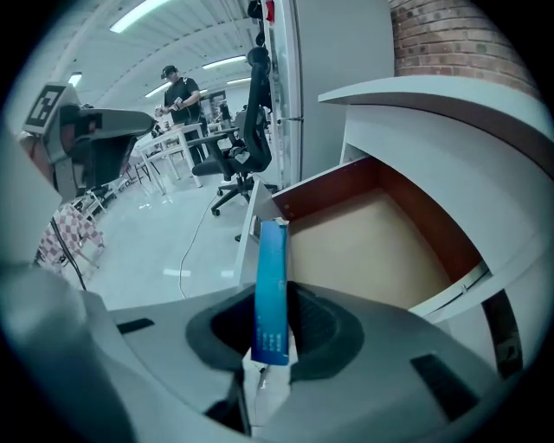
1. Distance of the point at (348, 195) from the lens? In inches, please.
11.9 inches
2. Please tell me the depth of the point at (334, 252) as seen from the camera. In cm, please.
24.2 centimetres
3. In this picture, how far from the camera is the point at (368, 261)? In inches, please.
7.7 inches
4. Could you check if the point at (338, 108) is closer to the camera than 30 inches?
yes
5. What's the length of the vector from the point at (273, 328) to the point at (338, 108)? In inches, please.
28.6 inches
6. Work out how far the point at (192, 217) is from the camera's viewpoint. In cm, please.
112.3 centimetres
